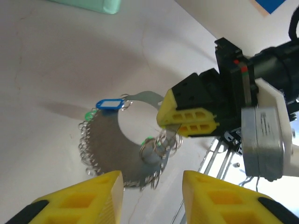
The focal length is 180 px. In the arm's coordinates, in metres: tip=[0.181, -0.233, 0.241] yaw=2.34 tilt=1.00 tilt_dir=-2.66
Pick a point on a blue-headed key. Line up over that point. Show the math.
Blue-headed key: at (109, 103)
Where the gripper would land: (94, 199)
Error right in the picture ~ -0.005 m (measured in the arm's xy plane; from this camera angle, the point appears right of the landing spot)
Error up in the picture ~ 0.123 m
Picture right, in the arm's axes = (cos(yaw), sin(yaw)) = (cos(2.34), sin(2.34)) = (-0.696, 0.718)
Picture up, in the arm's axes = (-sin(yaw), cos(yaw)) = (-0.718, -0.696)
Move = error right * picture right + error up * picture up = -0.005 * (-0.696, 0.718) + 0.123 * (-0.718, -0.696) = (-0.085, -0.089) m
Target = tip + move = (0.181, -0.233) + (-0.085, -0.089) = (0.096, -0.322) m
Distance to move = sqrt((-0.085)**2 + (-0.089)**2) = 0.123 m
Lined up already (within 0.02 m)? 0.123 >= 0.02, so no
